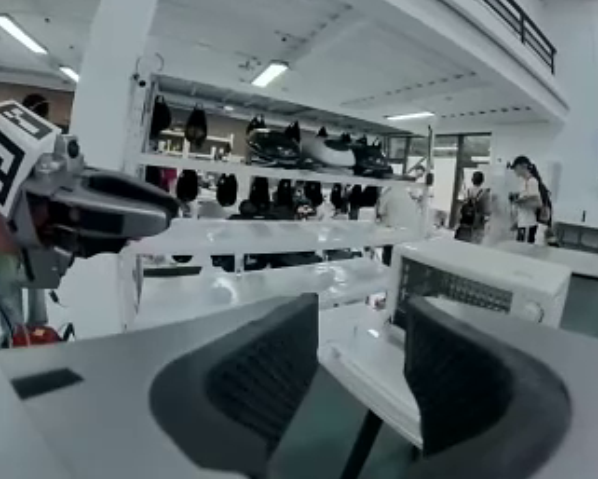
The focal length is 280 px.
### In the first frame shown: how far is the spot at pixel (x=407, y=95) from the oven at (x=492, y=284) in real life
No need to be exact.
Close to 4.0 m.

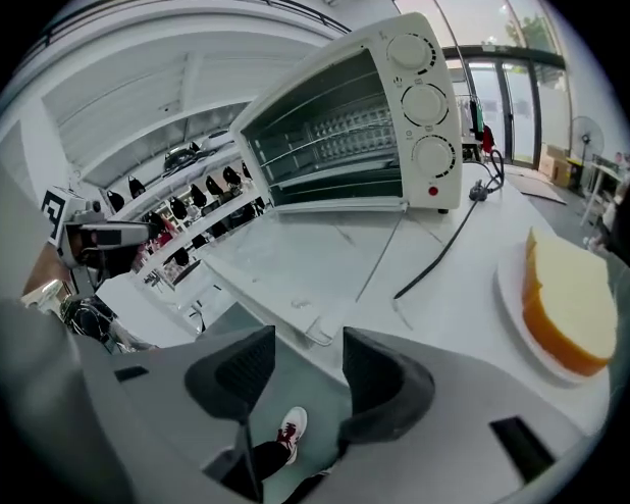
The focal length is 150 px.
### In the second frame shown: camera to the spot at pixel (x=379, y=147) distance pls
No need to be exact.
About 0.3 m.

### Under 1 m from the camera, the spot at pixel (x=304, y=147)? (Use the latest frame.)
yes

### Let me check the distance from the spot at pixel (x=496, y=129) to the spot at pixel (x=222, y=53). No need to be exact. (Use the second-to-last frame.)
The distance is about 4.6 m.

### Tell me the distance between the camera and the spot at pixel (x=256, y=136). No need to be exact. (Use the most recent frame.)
0.3 m, roughly.

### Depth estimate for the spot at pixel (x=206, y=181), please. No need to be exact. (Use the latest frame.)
1.4 m.

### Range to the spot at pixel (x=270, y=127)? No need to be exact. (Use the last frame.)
Close to 0.3 m.

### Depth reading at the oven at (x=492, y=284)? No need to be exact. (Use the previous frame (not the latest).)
Estimated at 0.5 m.

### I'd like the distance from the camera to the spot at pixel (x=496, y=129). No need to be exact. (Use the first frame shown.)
Estimated at 3.8 m.

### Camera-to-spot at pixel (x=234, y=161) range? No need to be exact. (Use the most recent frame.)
Estimated at 1.5 m.

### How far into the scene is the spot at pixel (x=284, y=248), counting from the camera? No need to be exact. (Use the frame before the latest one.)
Approximately 1.7 m.

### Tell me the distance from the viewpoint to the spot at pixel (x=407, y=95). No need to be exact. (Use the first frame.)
3.6 m from the camera.

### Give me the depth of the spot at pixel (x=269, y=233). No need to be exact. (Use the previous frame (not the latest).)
It's about 1.8 m away.

